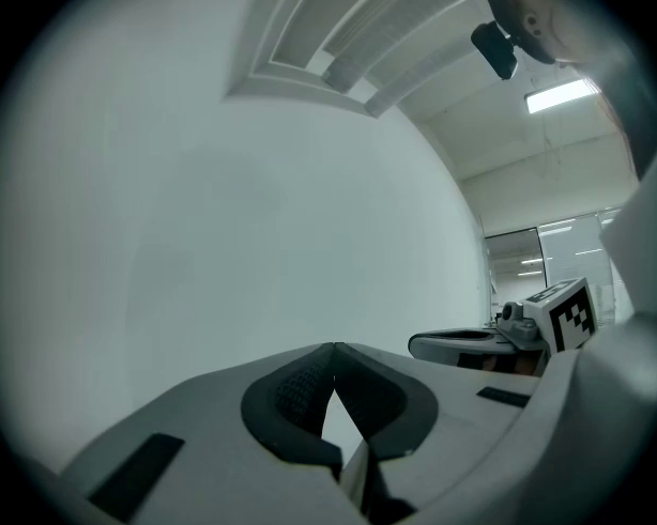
The surface at column 268, row 168 — depth?
A: 1359 mm B: 165 mm C: 673 mm D: 333 mm
-> D
How far does the surface at column 414, row 226 lie from the point of view of this shot?
A: 641 mm B: 296 mm
-> A
How far does the camera sit from the surface at column 460, row 173?
A: 4188 mm B: 7567 mm C: 2318 mm D: 13672 mm
-> C
